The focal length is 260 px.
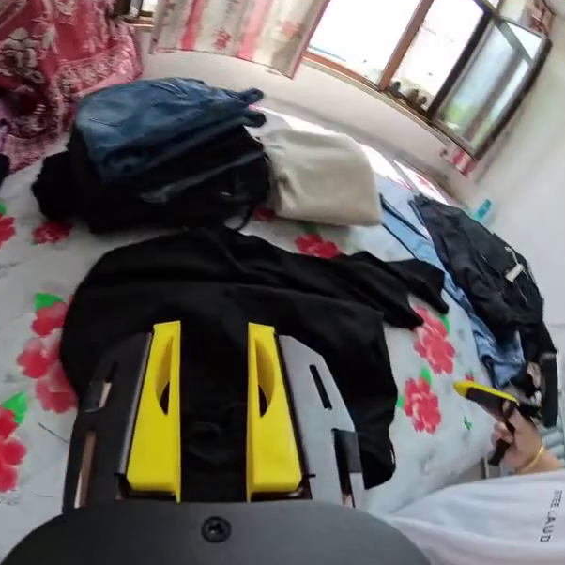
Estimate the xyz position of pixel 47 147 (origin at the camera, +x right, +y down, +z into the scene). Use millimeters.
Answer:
(-638, -432, 513)

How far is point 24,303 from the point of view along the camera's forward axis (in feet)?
0.87

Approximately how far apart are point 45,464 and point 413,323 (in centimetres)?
70.9

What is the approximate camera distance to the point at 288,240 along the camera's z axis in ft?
1.98

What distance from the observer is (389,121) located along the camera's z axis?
1768 mm

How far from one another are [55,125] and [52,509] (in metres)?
0.91

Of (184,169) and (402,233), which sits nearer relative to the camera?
(184,169)

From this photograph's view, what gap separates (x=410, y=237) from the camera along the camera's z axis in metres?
0.93

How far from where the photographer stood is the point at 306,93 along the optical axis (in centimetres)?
147.9

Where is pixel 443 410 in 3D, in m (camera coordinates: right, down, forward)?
(0.359, 0.250, 0.475)

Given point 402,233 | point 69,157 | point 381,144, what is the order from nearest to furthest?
point 69,157 < point 402,233 < point 381,144

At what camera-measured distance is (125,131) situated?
0.31 metres

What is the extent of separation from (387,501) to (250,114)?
680mm

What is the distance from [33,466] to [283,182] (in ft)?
2.22

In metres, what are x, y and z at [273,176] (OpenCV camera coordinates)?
(-0.013, -0.244, 0.596)

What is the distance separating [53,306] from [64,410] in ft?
0.53

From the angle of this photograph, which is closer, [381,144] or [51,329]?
[51,329]

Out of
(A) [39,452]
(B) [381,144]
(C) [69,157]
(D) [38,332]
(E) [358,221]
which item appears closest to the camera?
(A) [39,452]

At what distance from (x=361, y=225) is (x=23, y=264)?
28.94 inches

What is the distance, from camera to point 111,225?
389 millimetres

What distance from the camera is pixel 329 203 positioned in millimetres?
620

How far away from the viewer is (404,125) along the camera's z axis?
182.1cm
